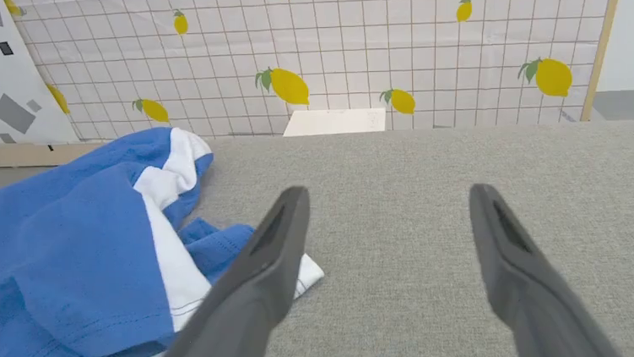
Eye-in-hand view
1. Quick one: depth of the point at (79, 258)? Roughly is fine. Spell it out.
Twenty-six centimetres
2. the depth at the point at (332, 119)? Roughly is fine. Spell it out.
Ninety-three centimetres
3. How far off is the point at (79, 258) from the point at (360, 181)? Roughly is fine. Spell it out.
Twenty centimetres
4. what is distance of the point at (253, 34) to the camera
Roughly is fine. Spell it out.
Eighty-eight centimetres
